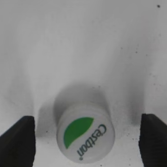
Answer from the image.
* **depth of the cap at <86, 136>:** 112 millimeters
* **the cap at <86, 136> physical width:** 30 millimeters
